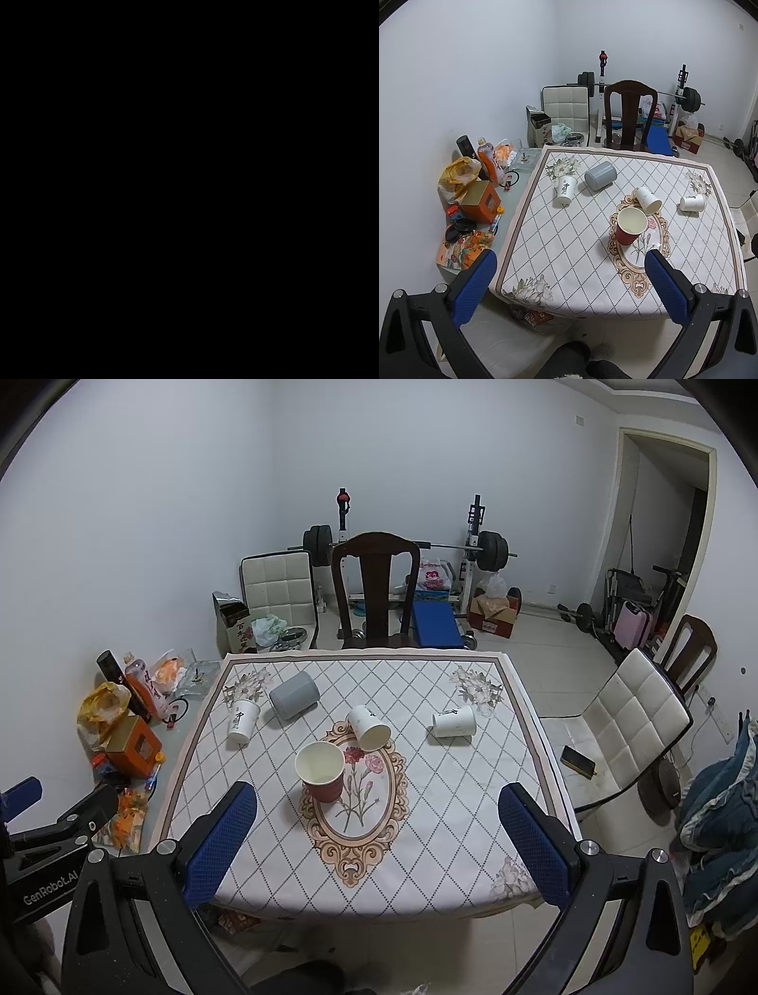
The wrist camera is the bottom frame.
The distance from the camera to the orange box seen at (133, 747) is 51.7 centimetres.
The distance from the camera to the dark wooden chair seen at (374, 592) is 136.0 centimetres.
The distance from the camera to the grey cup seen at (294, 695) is 66.8 centimetres.
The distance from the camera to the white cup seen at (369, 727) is 60.0 centimetres.
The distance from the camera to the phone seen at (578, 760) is 92.2 centimetres.
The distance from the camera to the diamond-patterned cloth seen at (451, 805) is 54.5 centimetres.
